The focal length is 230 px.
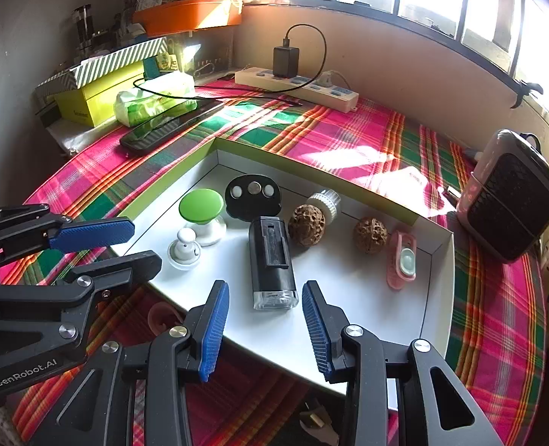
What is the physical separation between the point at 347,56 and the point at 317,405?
580 mm

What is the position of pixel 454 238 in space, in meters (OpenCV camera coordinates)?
(0.200, 0.016, 0.202)

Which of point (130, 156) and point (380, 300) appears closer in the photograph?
point (380, 300)

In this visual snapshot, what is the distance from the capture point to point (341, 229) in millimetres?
195

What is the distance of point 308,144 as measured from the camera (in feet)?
0.92

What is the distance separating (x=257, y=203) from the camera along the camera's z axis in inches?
7.37

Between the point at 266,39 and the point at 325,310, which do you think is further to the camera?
the point at 266,39

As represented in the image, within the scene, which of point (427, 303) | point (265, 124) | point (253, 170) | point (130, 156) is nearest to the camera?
point (427, 303)

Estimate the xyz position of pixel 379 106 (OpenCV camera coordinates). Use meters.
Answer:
(0.225, -0.247, 0.417)

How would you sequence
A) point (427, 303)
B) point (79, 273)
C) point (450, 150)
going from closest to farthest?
point (79, 273) → point (427, 303) → point (450, 150)

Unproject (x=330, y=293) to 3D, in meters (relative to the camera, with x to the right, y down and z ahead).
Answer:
(0.041, 0.050, 0.159)

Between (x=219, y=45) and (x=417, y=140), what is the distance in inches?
19.81

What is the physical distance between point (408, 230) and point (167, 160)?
0.866ft

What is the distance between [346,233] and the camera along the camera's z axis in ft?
0.63

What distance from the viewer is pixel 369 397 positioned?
1.82 inches

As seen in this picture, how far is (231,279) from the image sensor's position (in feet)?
0.53

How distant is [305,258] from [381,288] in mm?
66

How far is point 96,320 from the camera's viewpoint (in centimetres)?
12.7

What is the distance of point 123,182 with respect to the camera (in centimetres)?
22.3

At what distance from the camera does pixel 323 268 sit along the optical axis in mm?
171

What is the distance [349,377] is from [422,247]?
0.536ft

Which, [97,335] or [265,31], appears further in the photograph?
[265,31]

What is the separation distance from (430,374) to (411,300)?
117 millimetres
